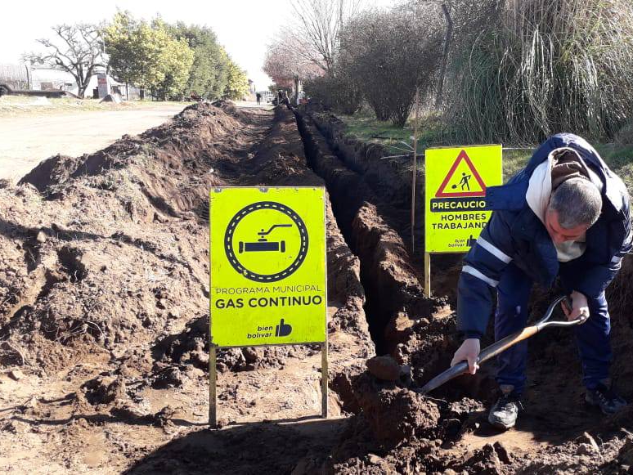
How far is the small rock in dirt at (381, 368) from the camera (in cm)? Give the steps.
Endpoints: (366, 368), (401, 368)
Physical size ~ 19.5 cm
Size in the image = 401 - 366 = 35 px
Focal length ~ 610 px
Distance = focal length * physical size / size in the image = 610 * 19.5 / 35 = 339.9 cm
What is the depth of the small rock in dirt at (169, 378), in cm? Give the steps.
Endpoints: (153, 378), (188, 375)
Physical size ~ 26.4 cm
Size in the image = sqrt((188 - 153)**2 + (378 - 375)**2) = 35 px
Distance = focal length * physical size / size in the image = 610 * 26.4 / 35 = 460.1 cm
